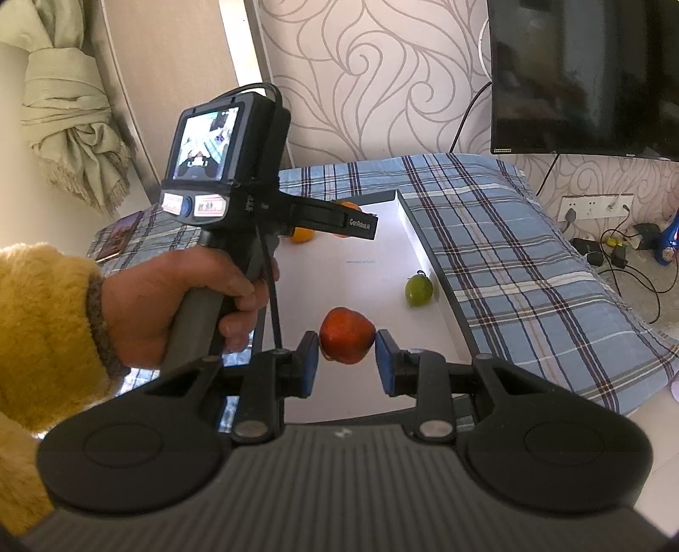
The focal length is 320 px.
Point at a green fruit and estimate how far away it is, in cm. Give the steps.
Position in the image: (419, 290)
Edges: (414, 274), (423, 306)
Span in the image = √((423 - 414)² + (306 - 274)²) = 33 px
True span ≈ 3.2 cm
Depth = focal length × true span / span in the image = 320 × 3.2 / 33 = 31.0 cm
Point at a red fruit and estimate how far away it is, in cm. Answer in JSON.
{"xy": [347, 336], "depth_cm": 13.5}
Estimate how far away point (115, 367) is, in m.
0.140
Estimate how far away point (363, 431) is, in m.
0.055
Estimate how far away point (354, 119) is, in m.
0.651
